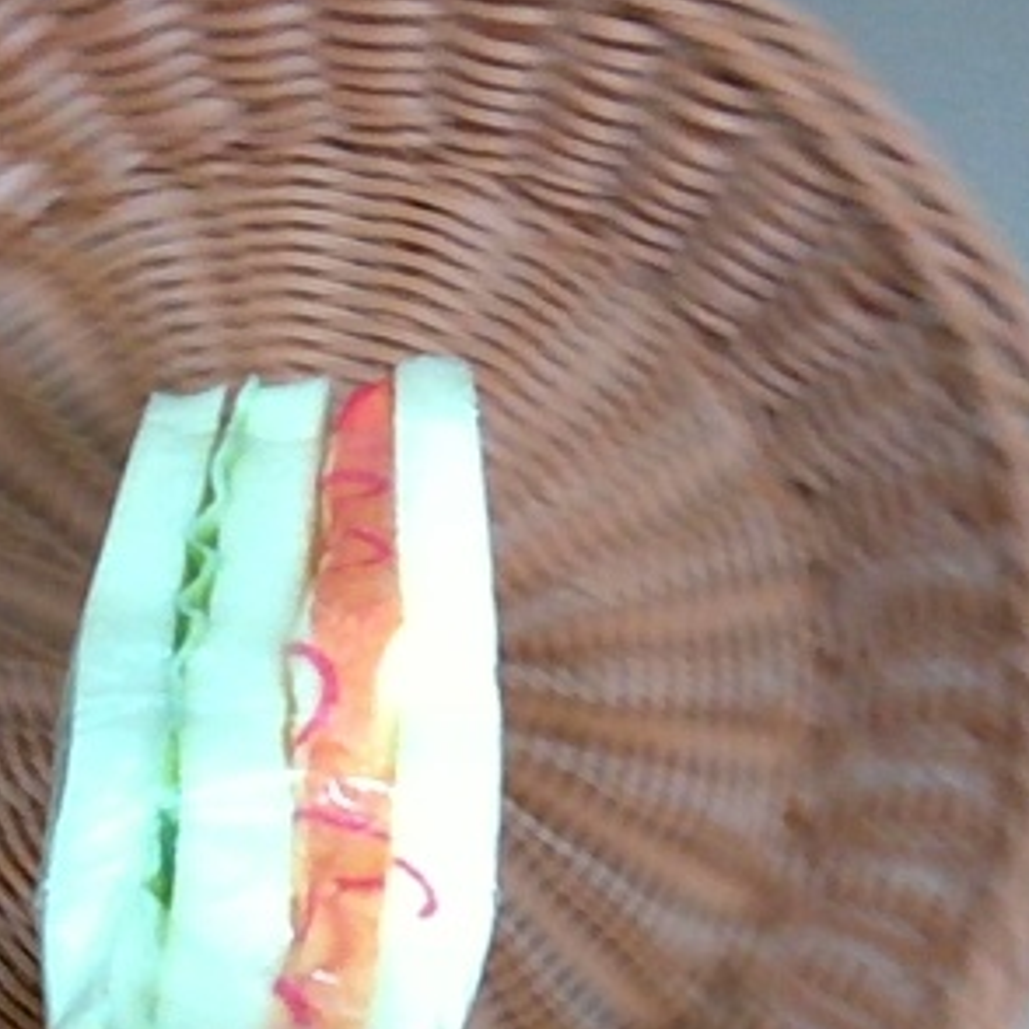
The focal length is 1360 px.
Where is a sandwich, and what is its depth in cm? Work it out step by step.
Position in the image: (281, 792)
Edges: (43, 941), (488, 941)
Span in pixels = 488 - 43 = 445 px
Actual span ≈ 4.4 cm
Distance from the camera = focal length * actual span / span in pixels = 1360 * 4.4 / 445 = 13.4 cm
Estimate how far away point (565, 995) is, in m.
0.288
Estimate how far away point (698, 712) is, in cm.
28.1
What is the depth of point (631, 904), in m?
0.286
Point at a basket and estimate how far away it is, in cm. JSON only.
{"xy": [736, 372], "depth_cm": 27.4}
